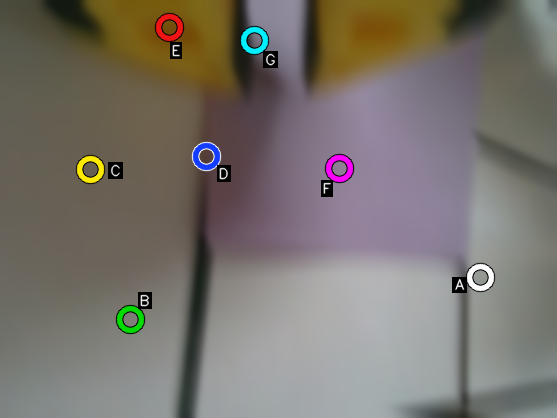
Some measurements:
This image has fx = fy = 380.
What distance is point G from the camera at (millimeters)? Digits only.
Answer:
97
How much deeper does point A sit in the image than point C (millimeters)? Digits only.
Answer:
67
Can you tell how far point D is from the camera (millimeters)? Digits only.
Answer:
86
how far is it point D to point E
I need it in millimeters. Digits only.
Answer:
27
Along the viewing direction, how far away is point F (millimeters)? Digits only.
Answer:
106
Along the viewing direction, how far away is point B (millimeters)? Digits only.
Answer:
74
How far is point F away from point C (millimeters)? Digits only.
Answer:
63
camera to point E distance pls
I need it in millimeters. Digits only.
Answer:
72
